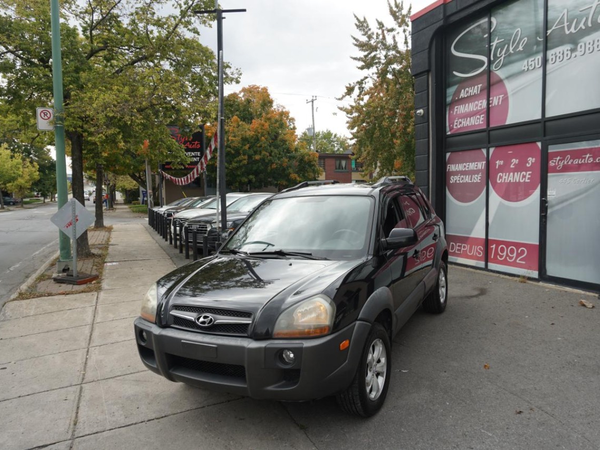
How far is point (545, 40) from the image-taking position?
707 cm

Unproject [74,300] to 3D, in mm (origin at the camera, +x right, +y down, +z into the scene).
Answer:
(-3632, 1214, 6935)

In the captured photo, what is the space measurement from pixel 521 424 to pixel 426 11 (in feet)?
28.5

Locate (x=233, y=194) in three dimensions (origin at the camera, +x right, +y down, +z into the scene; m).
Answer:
(-2.11, -0.97, 13.63)

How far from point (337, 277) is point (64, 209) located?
6486 millimetres

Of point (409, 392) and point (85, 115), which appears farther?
point (85, 115)

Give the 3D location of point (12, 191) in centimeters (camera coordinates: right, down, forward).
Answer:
(-3325, -385, 5008)

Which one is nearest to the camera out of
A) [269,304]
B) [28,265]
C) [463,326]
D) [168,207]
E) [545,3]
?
[269,304]

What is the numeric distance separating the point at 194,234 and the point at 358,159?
27.4ft

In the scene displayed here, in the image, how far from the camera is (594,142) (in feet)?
21.0

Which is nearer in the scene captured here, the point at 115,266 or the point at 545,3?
the point at 545,3

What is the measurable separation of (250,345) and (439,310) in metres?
3.70

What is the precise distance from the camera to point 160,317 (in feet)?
10.1

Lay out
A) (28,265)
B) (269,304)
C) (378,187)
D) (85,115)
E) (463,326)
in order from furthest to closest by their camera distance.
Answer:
(28,265), (85,115), (463,326), (378,187), (269,304)

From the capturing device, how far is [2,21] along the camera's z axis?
880cm

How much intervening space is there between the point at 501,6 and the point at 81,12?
925 cm

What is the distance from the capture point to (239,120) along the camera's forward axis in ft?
102

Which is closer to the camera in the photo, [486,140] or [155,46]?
[486,140]

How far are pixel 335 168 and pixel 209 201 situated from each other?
32412 mm

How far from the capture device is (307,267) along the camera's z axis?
331 cm

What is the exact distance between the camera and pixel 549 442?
2.83 metres

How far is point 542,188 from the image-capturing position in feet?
23.4

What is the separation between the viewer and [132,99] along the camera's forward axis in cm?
940
